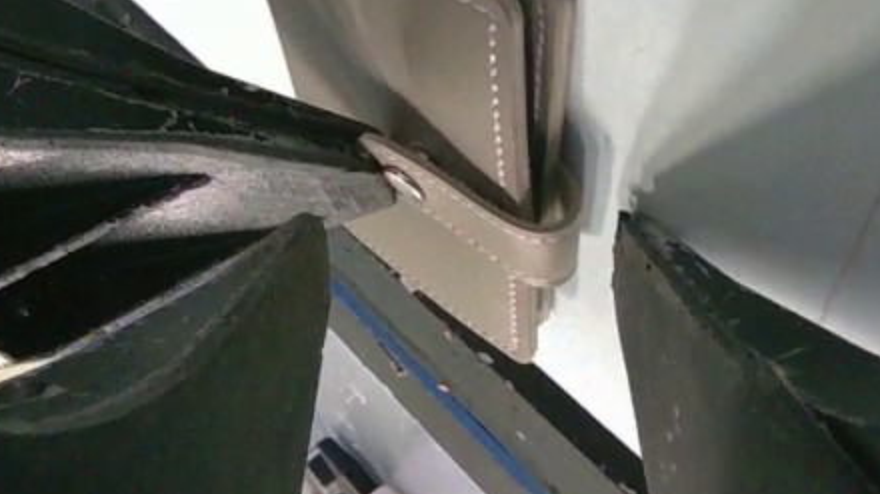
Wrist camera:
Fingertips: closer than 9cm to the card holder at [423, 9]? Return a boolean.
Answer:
true
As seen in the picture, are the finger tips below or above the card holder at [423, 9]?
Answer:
below
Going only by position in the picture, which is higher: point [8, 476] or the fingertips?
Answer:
the fingertips
